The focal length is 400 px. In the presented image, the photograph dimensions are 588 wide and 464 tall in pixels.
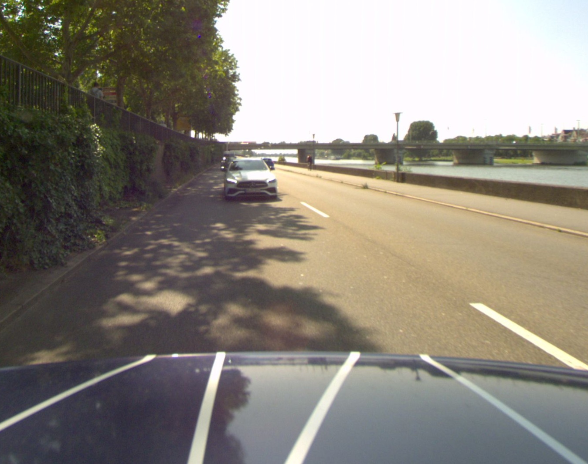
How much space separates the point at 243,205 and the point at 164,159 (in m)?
9.78

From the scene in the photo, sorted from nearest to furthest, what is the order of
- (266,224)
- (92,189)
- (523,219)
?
(92,189), (266,224), (523,219)

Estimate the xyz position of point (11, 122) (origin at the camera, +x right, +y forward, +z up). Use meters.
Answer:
(-4.12, 5.00, 1.54)

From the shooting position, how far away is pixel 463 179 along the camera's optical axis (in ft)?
61.0

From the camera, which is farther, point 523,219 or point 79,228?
point 523,219

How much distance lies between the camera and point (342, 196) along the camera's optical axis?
54.4 feet

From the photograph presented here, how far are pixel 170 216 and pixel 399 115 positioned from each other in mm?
16333

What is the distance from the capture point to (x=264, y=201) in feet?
46.1

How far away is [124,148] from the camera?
1104cm

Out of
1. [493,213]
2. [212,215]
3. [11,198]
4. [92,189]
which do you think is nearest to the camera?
[11,198]

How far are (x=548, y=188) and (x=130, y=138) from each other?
1313cm

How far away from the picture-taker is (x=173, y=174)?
2276 centimetres

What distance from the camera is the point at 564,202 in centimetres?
1323

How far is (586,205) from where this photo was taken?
493 inches

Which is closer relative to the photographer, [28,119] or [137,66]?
[28,119]

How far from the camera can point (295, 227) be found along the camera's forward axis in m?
9.18

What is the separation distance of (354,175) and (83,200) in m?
25.8

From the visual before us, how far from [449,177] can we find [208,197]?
10867 millimetres

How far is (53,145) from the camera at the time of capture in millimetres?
5925

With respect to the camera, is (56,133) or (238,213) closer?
(56,133)

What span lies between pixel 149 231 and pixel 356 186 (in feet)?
49.1

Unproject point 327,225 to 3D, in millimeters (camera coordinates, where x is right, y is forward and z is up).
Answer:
(674, 9580, 193)

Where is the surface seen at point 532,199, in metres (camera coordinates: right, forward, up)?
(7.41, 14.34, 1.19)
